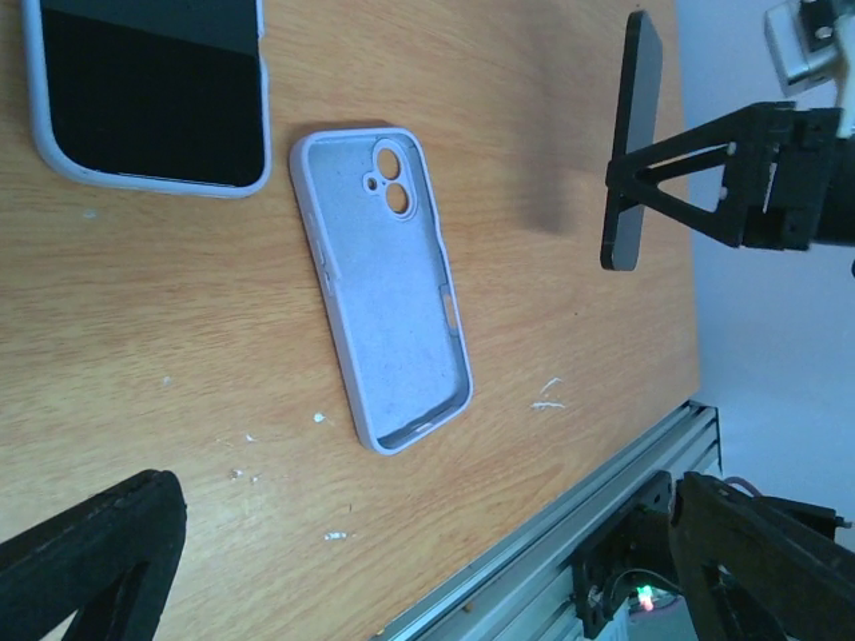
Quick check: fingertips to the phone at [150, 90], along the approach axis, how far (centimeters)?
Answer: 11.6 cm
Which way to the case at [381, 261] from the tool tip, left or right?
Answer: left
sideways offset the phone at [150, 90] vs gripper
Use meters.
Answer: left by 0.094 m
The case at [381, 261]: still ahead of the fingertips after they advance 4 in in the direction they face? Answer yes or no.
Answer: yes
